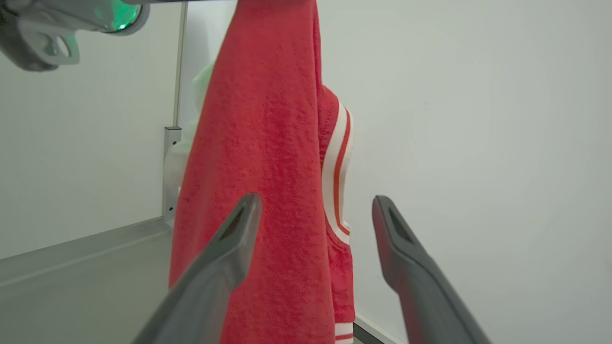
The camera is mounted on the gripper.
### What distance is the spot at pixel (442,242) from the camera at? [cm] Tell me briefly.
Close to 57.1 cm.

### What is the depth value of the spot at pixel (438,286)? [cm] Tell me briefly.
Roughly 6.6 cm from the viewpoint.

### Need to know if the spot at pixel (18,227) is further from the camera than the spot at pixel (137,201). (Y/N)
N

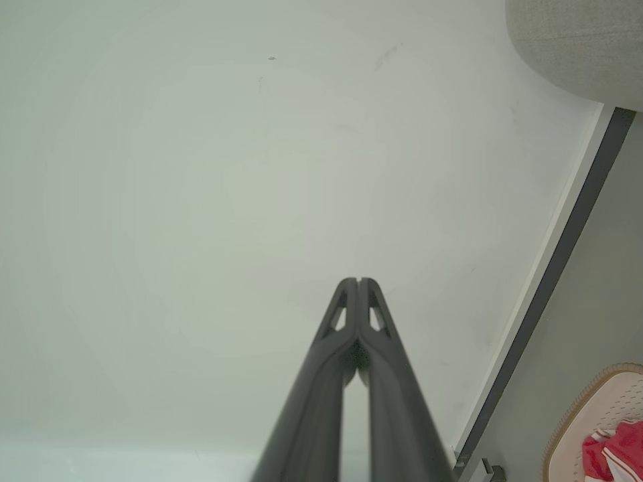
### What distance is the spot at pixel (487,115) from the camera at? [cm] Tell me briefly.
Close to 51.3 cm.

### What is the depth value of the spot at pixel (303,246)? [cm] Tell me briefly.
Roughly 63.7 cm from the viewpoint.

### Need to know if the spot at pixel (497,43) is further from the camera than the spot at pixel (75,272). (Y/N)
N

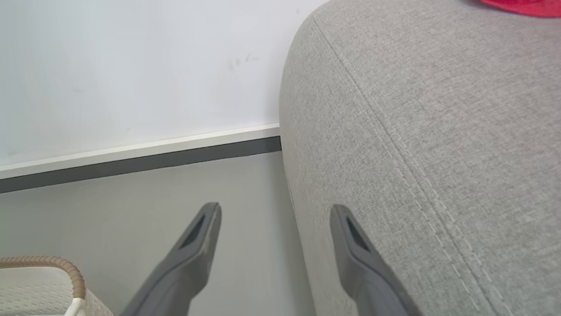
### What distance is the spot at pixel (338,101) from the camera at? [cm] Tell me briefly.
Close to 20.8 cm.

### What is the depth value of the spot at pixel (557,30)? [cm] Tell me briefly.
Roughly 16.8 cm from the viewpoint.

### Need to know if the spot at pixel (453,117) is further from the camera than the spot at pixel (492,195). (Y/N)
Y

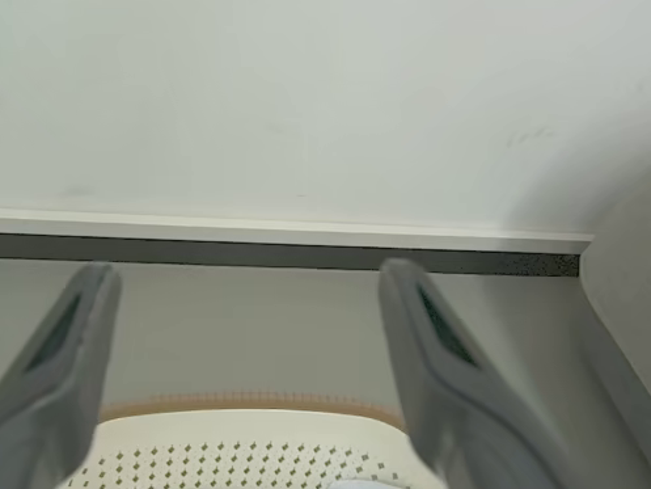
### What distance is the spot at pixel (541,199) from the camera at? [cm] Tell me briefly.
Close to 82.1 cm.

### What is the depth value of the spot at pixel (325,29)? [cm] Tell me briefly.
Roughly 60.5 cm from the viewpoint.

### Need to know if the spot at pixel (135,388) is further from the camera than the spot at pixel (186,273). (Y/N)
N

